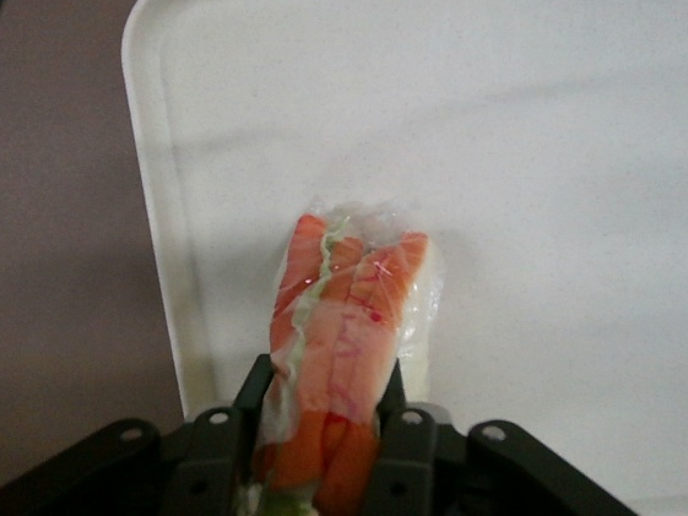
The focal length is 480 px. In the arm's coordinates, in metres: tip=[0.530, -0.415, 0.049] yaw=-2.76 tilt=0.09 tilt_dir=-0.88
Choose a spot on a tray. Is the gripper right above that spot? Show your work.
Tray: pixel (542, 87)
Where the gripper would land: (329, 380)
Gap right in the picture ≈ 0.086 m
Gap up in the picture ≈ 0.106 m
Picture right, in the arm's axes = (cos(yaw), sin(yaw)) = (cos(-2.76), sin(-2.76)) = (-0.928, -0.372)
Picture up, in the arm's axes = (-sin(yaw), cos(yaw)) = (0.372, -0.928)
Move = gap right * picture right + gap up * picture up = 0.086 * (-0.928, -0.372) + 0.106 * (0.372, -0.928) = (-0.040, -0.130) m
New position = tip + move = (0.530, -0.415) + (-0.040, -0.130) = (0.490, -0.545) m
Length of the move = sqrt((-0.040)^2 + (-0.130)^2) = 0.136 m
Lined up (within 0.02 m)? 0.136 >= 0.02, so no
